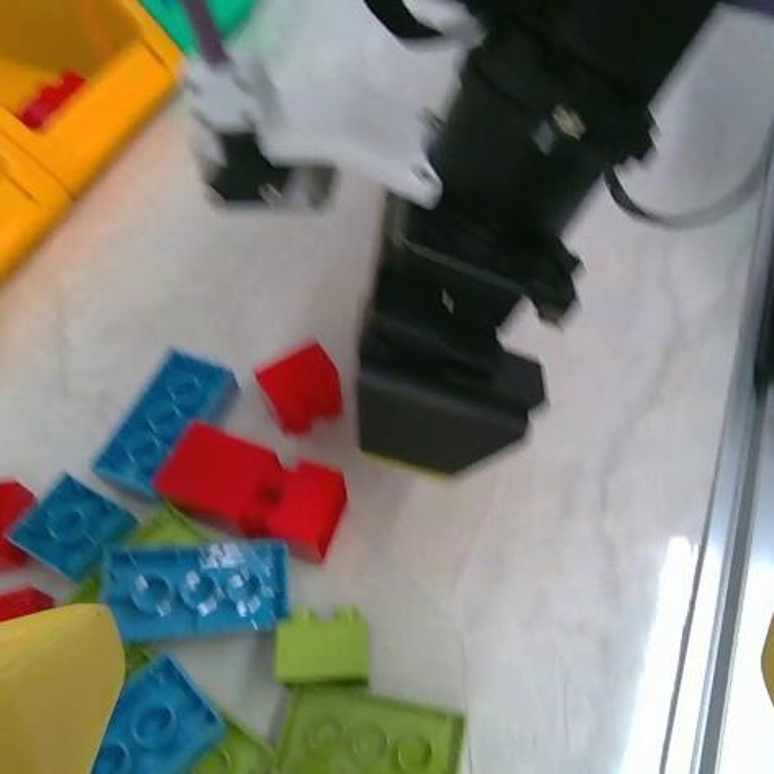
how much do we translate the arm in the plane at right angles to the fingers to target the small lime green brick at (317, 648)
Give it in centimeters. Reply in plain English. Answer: To point right at the small lime green brick at (317, 648), I need to shift 4.2 cm left and 10.4 cm down.
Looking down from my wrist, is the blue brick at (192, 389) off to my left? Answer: Yes.
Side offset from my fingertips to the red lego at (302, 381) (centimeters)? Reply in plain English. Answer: The lateral shift required before the jaws line up with the red lego at (302, 381) is 5.8 cm left.
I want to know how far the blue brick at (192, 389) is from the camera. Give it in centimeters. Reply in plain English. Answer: The blue brick at (192, 389) appears at a camera distance of 28.4 cm.
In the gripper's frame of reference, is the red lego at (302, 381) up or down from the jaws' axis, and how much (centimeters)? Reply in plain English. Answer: The up/down move of the end effector in its own frame that lines it up with the red lego at (302, 381) is 4.3 cm down.
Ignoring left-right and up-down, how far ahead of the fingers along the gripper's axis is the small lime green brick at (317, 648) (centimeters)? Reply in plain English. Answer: The fingertips would draw even with the small lime green brick at (317, 648) after a forward move of 9.3 cm.
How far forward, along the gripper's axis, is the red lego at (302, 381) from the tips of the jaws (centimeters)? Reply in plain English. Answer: Along the tool axis, the red lego at (302, 381) sits beyond the tool tip by 18.3 cm.
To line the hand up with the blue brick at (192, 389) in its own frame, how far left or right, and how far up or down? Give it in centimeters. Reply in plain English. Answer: To line the gripper up with the blue brick at (192, 389) in its own frame, it should move 10.8 cm left and 5.0 cm down.
